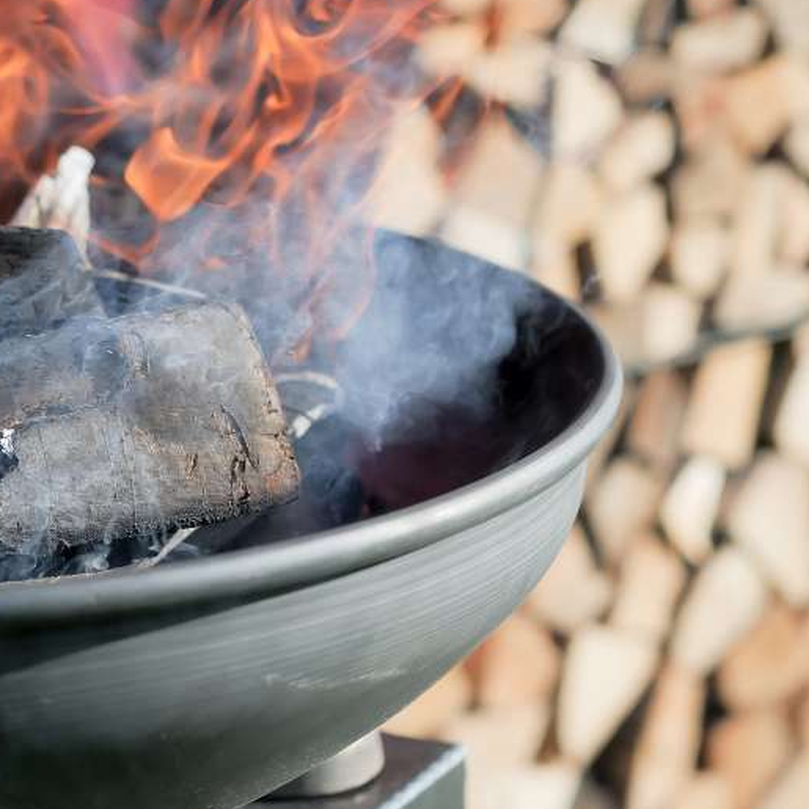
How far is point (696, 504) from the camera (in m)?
2.72
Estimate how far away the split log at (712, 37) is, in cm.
265.6
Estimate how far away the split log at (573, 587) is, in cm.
263.5
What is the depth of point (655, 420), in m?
2.68
